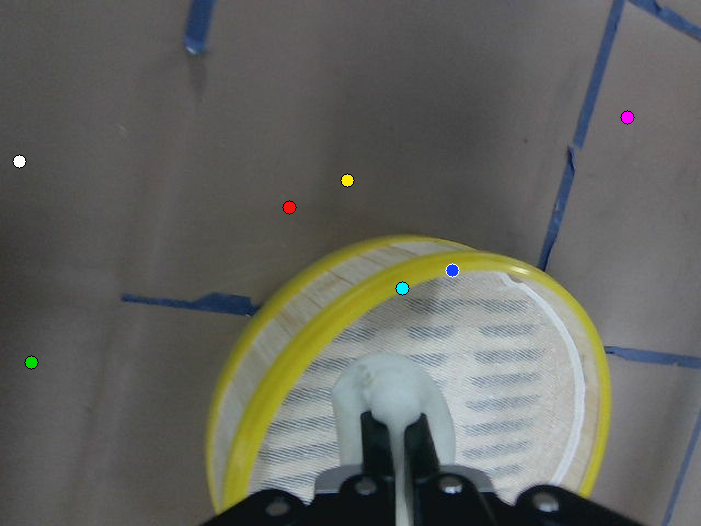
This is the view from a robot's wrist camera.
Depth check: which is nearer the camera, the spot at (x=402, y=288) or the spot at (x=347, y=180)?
spot at (x=402, y=288)

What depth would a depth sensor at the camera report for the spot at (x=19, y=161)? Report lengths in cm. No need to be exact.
21

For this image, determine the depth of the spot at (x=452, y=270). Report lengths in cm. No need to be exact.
23

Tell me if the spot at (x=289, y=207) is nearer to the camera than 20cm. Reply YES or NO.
NO

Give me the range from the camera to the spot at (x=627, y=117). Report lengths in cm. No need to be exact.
35

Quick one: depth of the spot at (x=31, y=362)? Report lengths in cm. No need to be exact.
23

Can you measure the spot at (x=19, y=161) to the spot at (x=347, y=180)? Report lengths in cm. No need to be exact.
15

